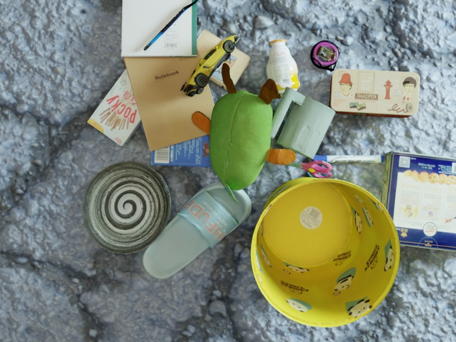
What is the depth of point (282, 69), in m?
1.040
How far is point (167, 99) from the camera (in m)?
1.060
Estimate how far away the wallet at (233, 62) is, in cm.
109.1
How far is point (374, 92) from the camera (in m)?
1.038
